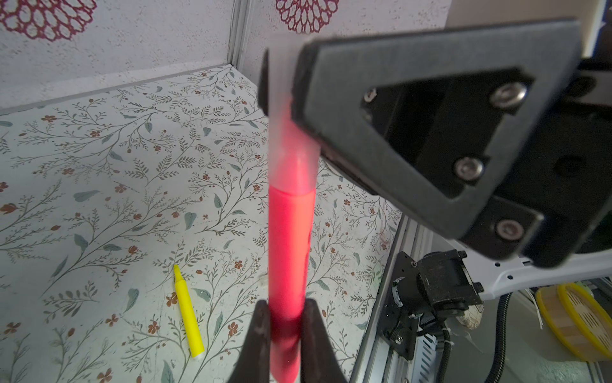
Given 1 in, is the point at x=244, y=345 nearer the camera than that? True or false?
false
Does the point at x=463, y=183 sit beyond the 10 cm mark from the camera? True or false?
false
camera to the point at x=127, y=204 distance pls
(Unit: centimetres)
Its depth is about 36 cm.
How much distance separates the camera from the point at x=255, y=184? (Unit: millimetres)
Roughly 479 mm.
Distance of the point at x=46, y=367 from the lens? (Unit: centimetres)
It's roughly 23 cm from the lens.
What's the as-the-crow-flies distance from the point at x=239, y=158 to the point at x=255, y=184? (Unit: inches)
Around 3 in.
